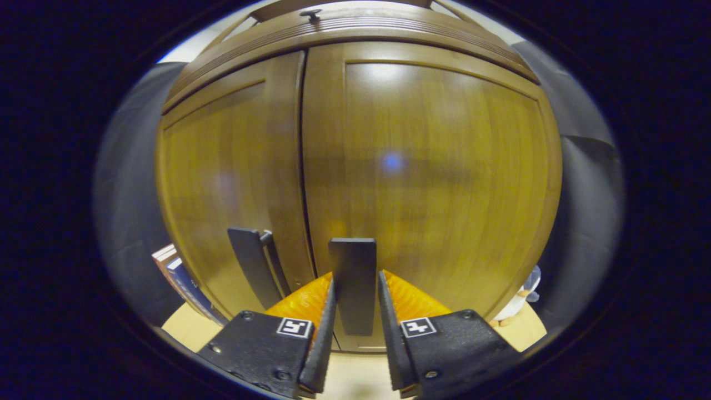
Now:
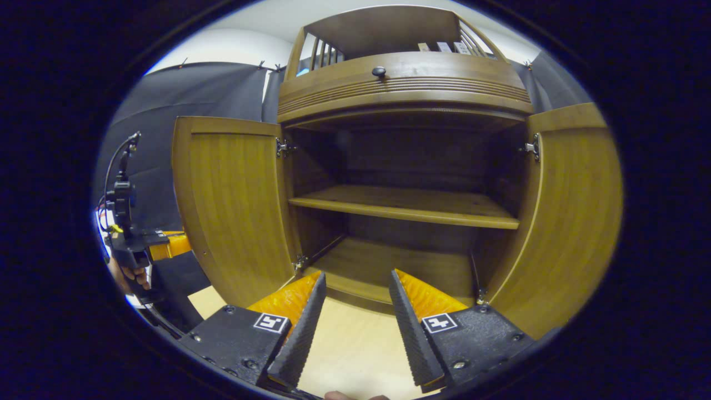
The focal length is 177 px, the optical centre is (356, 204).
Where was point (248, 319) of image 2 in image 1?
on the gripper
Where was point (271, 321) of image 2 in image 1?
on the gripper
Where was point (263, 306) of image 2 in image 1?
on the gripper
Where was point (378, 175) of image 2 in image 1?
hidden
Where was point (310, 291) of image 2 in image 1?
on the gripper
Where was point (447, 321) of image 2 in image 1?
on the gripper
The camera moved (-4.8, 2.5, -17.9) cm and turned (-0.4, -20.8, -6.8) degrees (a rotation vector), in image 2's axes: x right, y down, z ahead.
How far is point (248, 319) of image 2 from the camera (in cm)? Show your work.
Same point in image 1: it moves with the camera, so can't triangulate
Estimated depth ≈ 5.5 cm
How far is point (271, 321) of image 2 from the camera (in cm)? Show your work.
Same point in image 1: it moves with the camera, so can't triangulate
Estimated depth ≈ 5.9 cm
